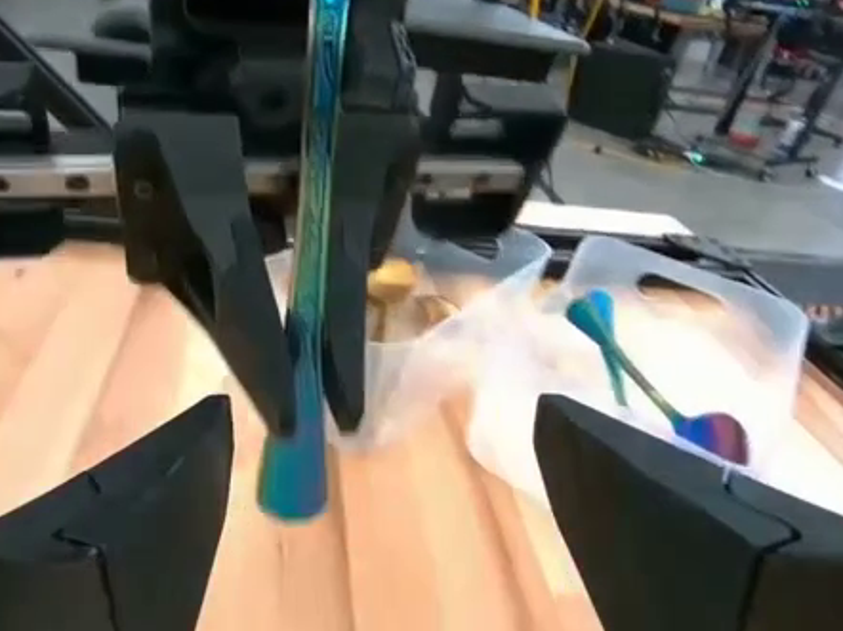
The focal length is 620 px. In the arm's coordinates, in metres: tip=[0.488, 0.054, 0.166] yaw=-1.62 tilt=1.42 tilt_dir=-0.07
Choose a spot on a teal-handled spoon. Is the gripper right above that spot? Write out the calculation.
Teal-handled spoon: at (315, 79)
Going straight down, the gripper lands: below the picture
Offset right in the picture ≈ -0.020 m
Offset up in the picture ≈ 0.062 m
Picture right, in the arm's axes = (cos(yaw), sin(yaw)) = (cos(-1.62), sin(-1.62)) = (-0.049, -0.999)
Picture up, in the arm's axes = (-sin(yaw), cos(yaw)) = (0.999, -0.049)
Move = offset right × picture right + offset up × picture up = -0.020 × (-0.049, -0.999) + 0.062 × (0.999, -0.049) = (0.063, 0.017) m
Goal = tip + move = (0.488, 0.054) + (0.063, 0.017) = (0.551, 0.071) m
Distance to move = √(0.063² + 0.017²) = 0.065 m
Lined up (within 0.02 m)? 0.065 ≥ 0.02, so no
